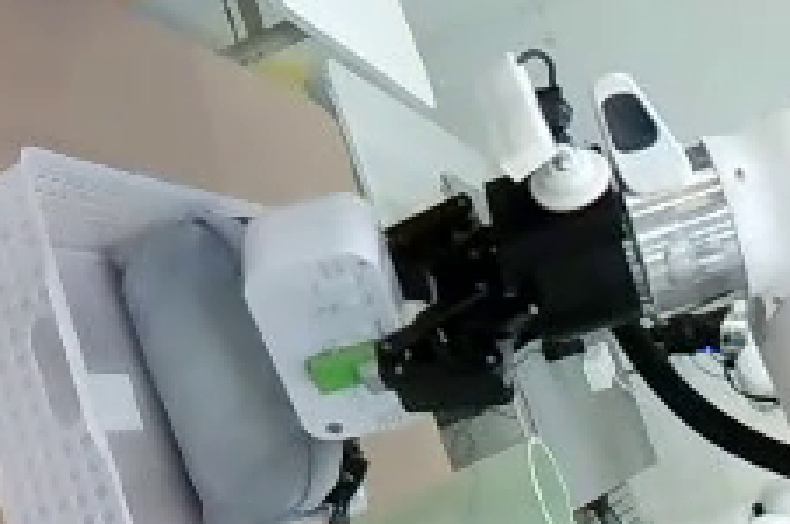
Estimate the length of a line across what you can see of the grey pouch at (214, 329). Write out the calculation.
Actual span: about 18.1 cm
Endpoints: (175, 223), (284, 518)
Span in the image = sqrt((284 - 175)^2 + (518 - 223)^2) = 314 px
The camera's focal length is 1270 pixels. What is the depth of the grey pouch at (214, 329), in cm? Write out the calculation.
Distance = focal length * actual span / span in the image = 1270 * 18.1 / 314 = 73.2 cm
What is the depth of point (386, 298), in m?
0.62
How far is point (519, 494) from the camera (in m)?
0.85
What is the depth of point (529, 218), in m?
0.61
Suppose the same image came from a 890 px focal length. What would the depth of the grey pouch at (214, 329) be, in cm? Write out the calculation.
Distance = focal length * actual span / span in the image = 890 * 18.1 / 314 = 51.3 cm
